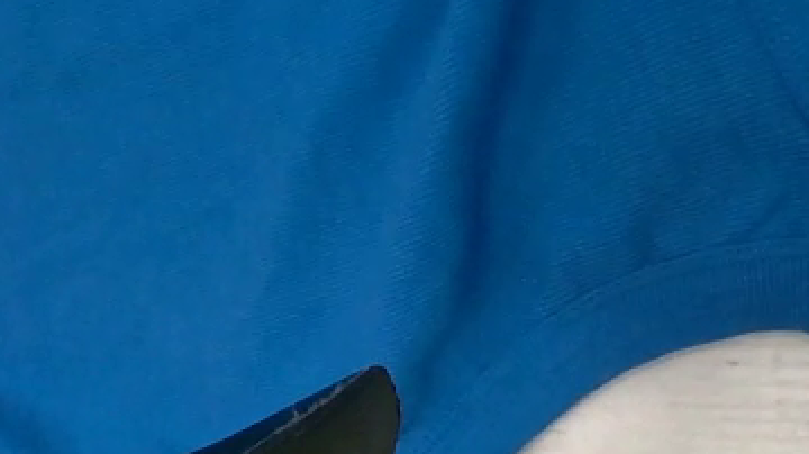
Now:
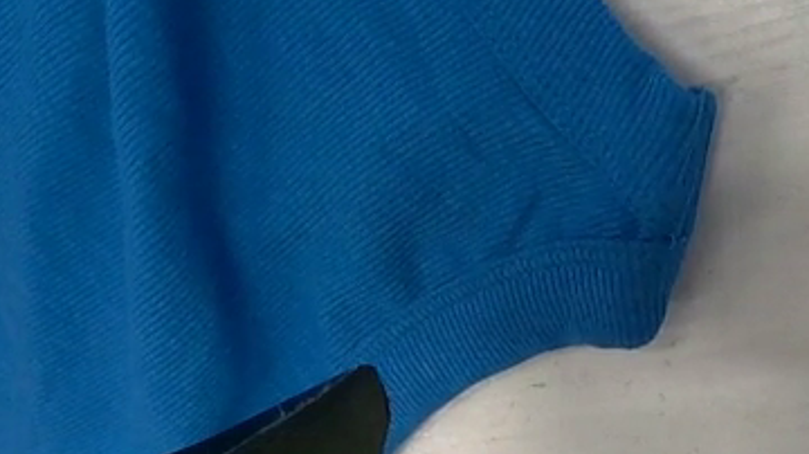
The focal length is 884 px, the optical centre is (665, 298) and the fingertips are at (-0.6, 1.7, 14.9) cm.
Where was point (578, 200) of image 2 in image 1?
out of view
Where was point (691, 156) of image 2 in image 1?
out of view
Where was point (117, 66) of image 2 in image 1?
[460, 18]
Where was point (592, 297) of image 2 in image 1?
out of view
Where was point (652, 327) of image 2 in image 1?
out of view
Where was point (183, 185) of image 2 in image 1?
[470, 131]
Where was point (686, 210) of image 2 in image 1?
out of view
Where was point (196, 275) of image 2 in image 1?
[461, 209]
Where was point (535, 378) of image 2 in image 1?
[732, 356]
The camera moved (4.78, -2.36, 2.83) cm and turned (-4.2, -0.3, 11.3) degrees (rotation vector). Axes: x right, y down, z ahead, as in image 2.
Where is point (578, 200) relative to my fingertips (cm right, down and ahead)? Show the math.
In image 1: out of view, so can't triangulate
Depth ≈ 17.2 cm
Right of the camera = (x - centre x) × depth / focal length = (578 - 665) × 17.2 / 884 = -1.7 cm
Down from the camera = (y - centre y) × depth / focal length = (200 - 298) × 17.2 / 884 = -1.9 cm
From the fingertips = (right, down, depth) - fingertips = (-1.7, -1.9, 17.2) - (-0.6, 1.7, 14.9) = (-1.1, -3.6, 2.3) cm
Between the fingers? no
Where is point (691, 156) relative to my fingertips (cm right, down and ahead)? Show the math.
In image 1: out of view, so can't triangulate
Depth ≈ 16.0 cm
Right of the camera = (x - centre x) × depth / focal length = (691 - 665) × 16.0 / 884 = 0.5 cm
Down from the camera = (y - centre y) × depth / focal length = (156 - 298) × 16.0 / 884 = -2.6 cm
From the fingertips = (right, down, depth) - fingertips = (0.5, -2.6, 16.0) - (-0.6, 1.7, 14.9) = (1.1, -4.3, 1.1) cm
Between the fingers? no
